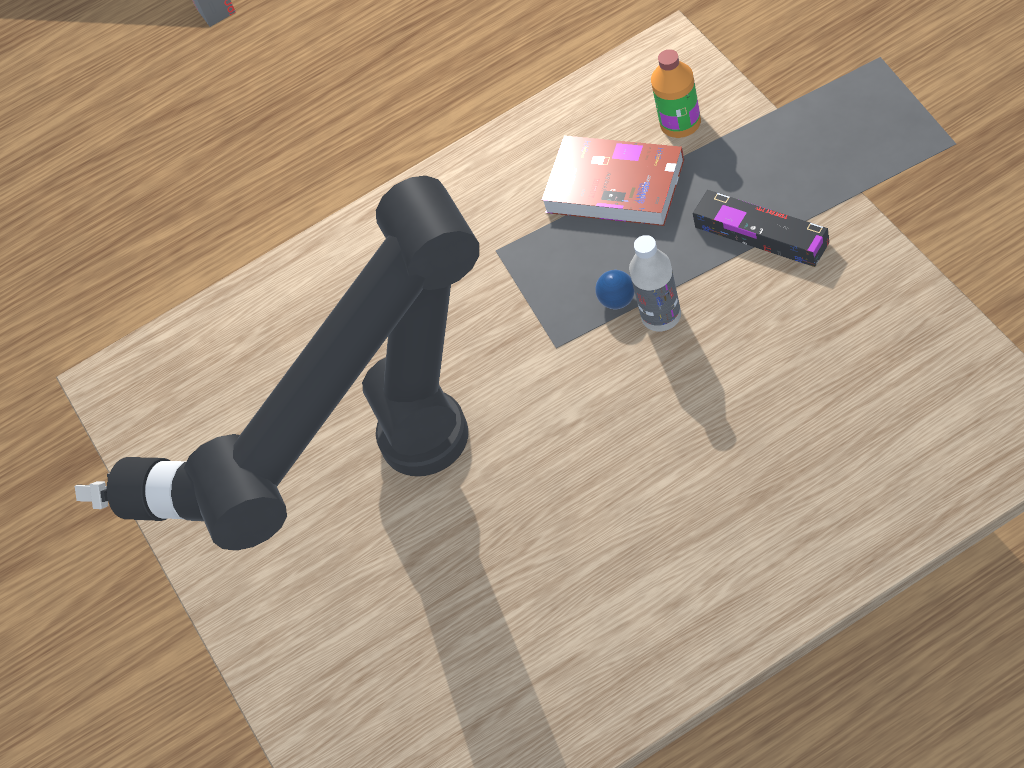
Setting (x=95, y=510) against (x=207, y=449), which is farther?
(x=95, y=510)

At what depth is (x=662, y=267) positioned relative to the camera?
2.599m

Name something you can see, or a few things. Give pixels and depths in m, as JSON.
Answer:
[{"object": "bottle", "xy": [654, 285], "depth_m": 2.609}]

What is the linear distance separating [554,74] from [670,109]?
3.874 feet

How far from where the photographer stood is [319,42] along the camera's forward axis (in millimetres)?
4178

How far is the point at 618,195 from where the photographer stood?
2808mm

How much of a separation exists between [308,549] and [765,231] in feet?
2.589

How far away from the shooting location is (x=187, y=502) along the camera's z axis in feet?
7.629

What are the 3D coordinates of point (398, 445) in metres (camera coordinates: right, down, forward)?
(-0.154, 0.083, 2.571)

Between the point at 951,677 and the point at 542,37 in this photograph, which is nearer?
the point at 951,677

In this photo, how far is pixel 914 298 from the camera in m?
2.643

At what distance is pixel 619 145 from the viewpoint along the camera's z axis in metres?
2.862

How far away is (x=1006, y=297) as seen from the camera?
3456 mm

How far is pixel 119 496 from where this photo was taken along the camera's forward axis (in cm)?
237.1

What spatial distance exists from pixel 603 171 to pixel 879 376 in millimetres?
541

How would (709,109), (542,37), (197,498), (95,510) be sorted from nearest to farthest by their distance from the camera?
1. (197,498)
2. (709,109)
3. (95,510)
4. (542,37)

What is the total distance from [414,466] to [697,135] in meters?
0.698

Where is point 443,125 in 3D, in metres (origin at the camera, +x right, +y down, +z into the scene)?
(-0.143, -0.541, 3.968)
